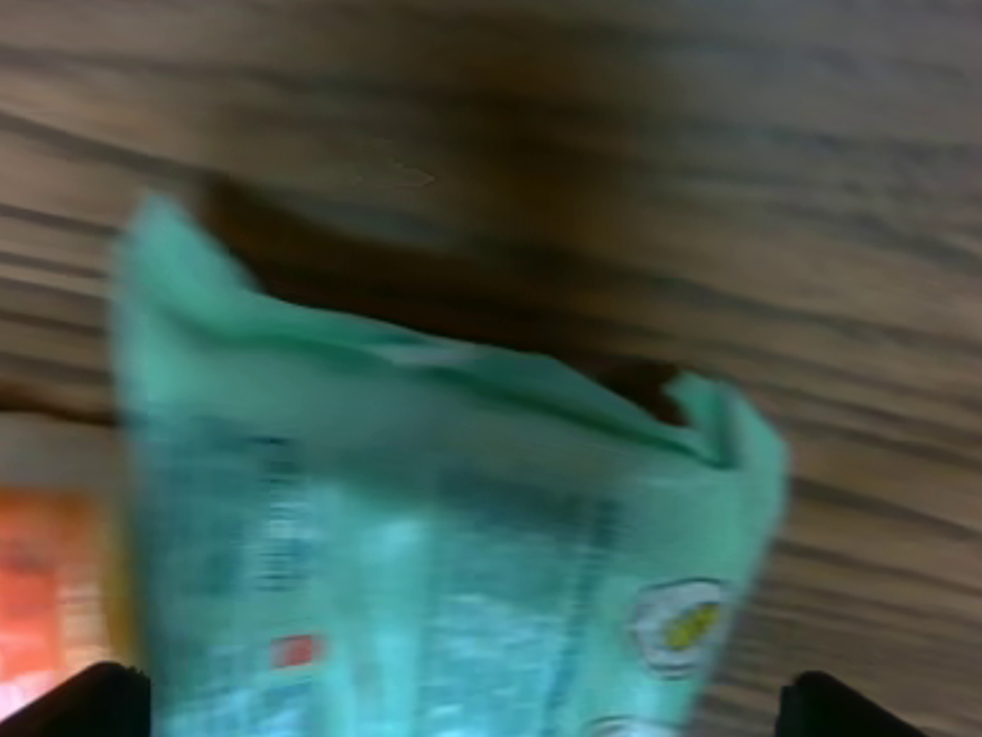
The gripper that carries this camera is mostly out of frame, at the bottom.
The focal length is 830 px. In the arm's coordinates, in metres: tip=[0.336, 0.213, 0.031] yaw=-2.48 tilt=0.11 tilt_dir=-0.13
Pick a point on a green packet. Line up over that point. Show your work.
Green packet: at (450, 552)
Spot straight below the gripper: (470, 668)
Gap right in the image ≈ -0.003 m
Gap up in the image ≈ 0.016 m
Image right, in the arm's axes = (cos(yaw), sin(yaw)) = (cos(-2.48), sin(-2.48)) = (-0.789, -0.614)
Image up, in the arm's axes = (-sin(yaw), cos(yaw)) = (0.614, -0.789)
Move = gap right · image right + gap up · image up = -0.003 · (-0.789, -0.614) + 0.016 · (0.614, -0.789) = (0.012, -0.011) m
New position = tip + move = (0.336, 0.213) + (0.012, -0.011) = (0.348, 0.202) m
Distance to move = √(0.012² + (-0.011)²) = 0.016 m
Lined up before moving (within 0.02 m)? 0.016 < 0.02, so yes
